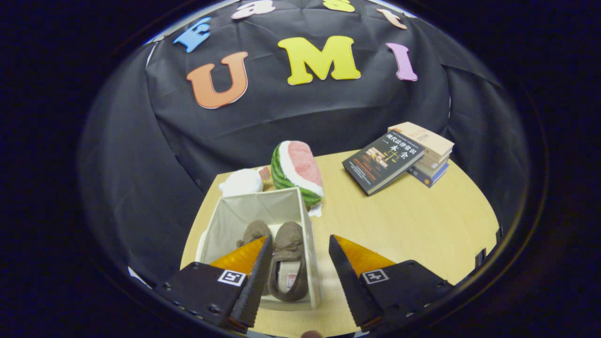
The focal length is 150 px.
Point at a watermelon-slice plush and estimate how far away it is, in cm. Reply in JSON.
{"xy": [295, 170], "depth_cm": 43.2}
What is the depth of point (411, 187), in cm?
43.1
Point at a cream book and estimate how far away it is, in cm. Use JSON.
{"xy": [420, 133], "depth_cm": 47.5}
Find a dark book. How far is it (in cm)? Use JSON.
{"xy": [391, 154], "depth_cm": 45.8}
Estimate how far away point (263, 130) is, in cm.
70.3
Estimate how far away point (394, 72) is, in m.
0.52
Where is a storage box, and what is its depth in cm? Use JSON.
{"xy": [272, 207], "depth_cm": 34.7}
